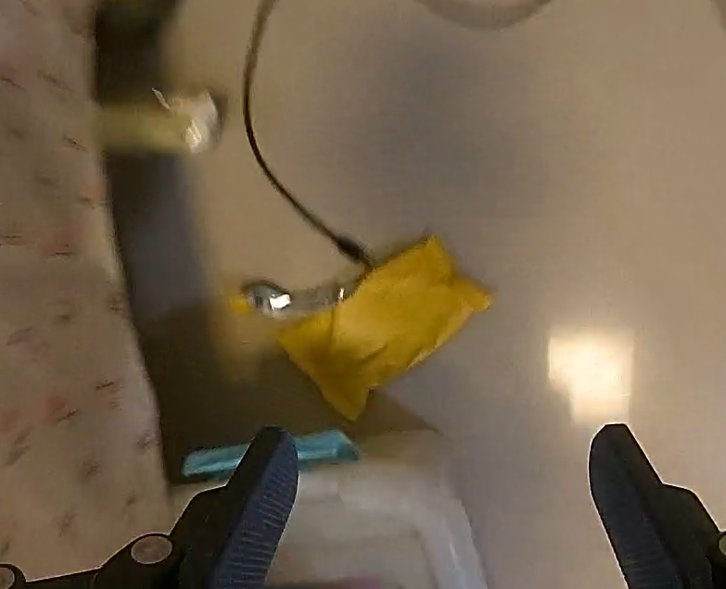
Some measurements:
Question: How far off is the yellow wrapper @ (386, 325) from whoever took this picture? Tell me briefly.
Answer: Depth: 34.0 cm.

Question: Is it the case that the white bin @ (441, 566) lies farther from the camera than the surface at (390, 426)?
Answer: No

Question: what depth is the surface at (650, 177) at
Answer in a sentence.
Answer: It's about 30.0 cm away.

Question: is the surface at (11, 180) nearer to camera compared to the surface at (513, 349)
Answer: Yes

Question: From the camera, how far is the surface at (159, 554)? Tell me briefly.
Answer: Close to 7.8 cm.

Question: How far off is the yellow wrapper @ (386, 325) from the surface at (390, 426)? Tell me briefly.
Answer: 6.8 cm

Question: Depth to the surface at (570, 566), please. Tell me briefly.
Answer: Roughly 34.2 cm.

Question: Depth of the surface at (248, 244) from the viewer? Tell me briefly.
Answer: Around 37.0 cm.

